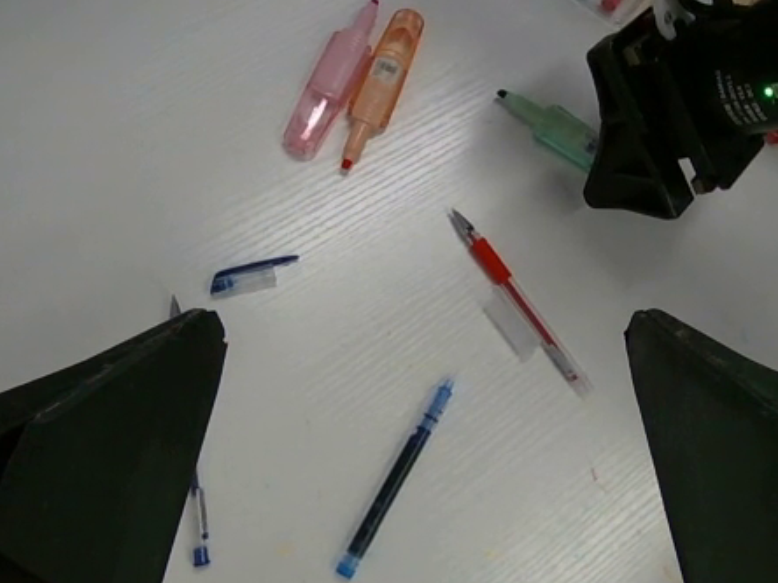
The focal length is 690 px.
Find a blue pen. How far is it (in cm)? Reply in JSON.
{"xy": [419, 438], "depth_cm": 37.5}
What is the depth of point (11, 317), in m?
0.350
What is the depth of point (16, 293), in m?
0.353
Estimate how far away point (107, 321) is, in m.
0.360
